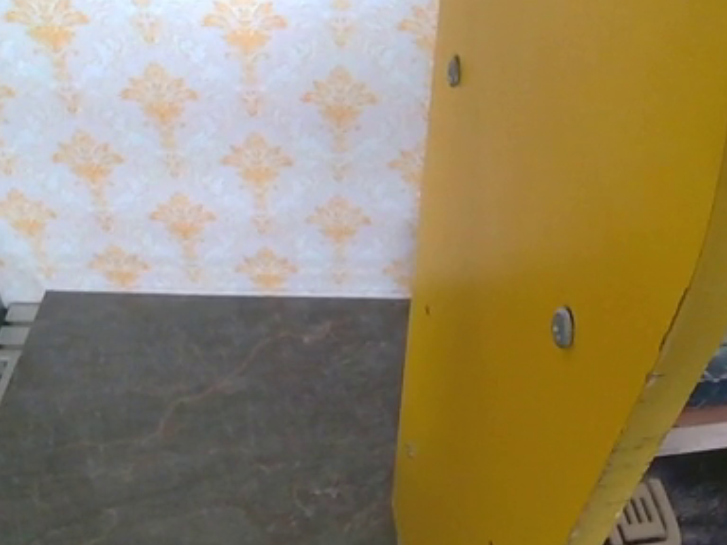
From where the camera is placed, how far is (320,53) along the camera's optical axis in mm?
572

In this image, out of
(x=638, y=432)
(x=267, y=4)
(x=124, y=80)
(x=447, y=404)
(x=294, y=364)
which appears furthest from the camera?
(x=294, y=364)

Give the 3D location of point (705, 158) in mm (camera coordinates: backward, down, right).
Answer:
(-126, -19, 58)

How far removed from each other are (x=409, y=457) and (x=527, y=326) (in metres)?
0.270

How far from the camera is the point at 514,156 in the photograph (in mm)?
228

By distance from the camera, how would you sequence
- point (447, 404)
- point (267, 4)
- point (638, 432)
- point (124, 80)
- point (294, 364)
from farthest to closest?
1. point (294, 364)
2. point (124, 80)
3. point (267, 4)
4. point (447, 404)
5. point (638, 432)

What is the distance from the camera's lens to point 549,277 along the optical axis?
20.4cm

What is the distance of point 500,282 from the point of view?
0.250m

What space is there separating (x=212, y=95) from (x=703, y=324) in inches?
20.23

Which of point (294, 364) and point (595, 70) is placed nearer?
point (595, 70)

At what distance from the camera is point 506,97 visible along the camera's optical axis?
0.230 meters

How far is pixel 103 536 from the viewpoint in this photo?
1.839 feet

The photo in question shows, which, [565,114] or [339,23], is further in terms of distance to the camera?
[339,23]

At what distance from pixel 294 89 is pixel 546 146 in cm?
42.2

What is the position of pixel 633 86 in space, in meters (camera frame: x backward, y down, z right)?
(-0.150, -0.037, 0.054)

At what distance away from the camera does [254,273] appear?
72.9 cm

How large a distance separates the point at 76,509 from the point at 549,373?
1.595 ft

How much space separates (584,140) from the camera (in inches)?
6.91

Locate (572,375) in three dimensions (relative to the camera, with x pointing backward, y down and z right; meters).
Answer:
(-0.191, 0.027, 0.055)

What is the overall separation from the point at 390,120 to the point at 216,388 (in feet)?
0.914

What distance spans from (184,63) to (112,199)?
15.6 centimetres

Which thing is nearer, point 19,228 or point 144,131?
point 144,131

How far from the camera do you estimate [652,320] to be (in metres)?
0.148
